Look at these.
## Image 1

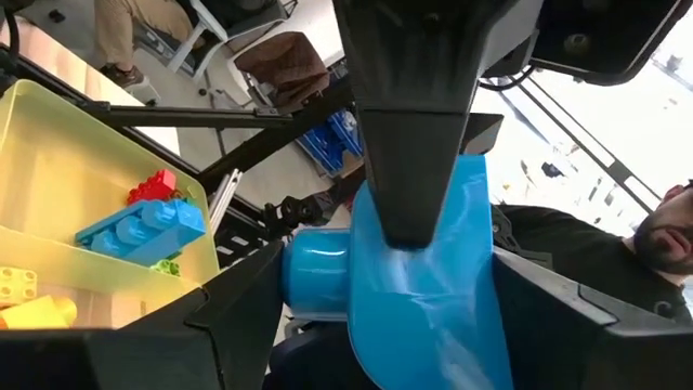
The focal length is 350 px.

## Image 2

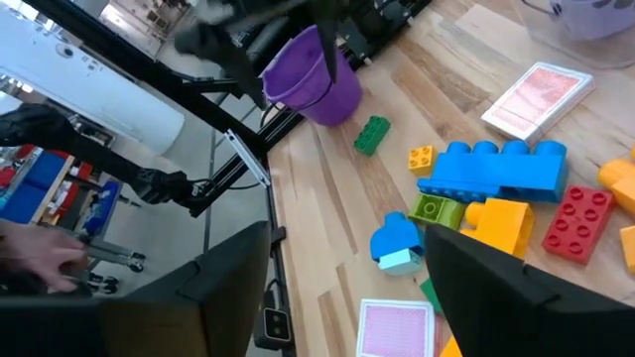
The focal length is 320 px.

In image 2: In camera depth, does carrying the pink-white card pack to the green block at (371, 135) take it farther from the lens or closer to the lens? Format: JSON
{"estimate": "farther"}
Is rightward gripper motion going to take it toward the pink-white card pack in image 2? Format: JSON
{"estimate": true}
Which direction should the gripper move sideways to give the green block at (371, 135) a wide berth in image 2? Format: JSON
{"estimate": "left"}
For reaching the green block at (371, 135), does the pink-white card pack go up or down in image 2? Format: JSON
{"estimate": "up"}
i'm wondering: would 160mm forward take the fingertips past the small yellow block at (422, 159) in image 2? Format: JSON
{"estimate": false}
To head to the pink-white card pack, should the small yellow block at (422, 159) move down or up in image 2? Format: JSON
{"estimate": "down"}
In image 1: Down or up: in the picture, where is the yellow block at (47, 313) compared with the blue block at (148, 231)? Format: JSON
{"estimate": "down"}
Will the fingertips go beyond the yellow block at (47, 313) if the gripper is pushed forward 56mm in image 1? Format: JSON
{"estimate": false}
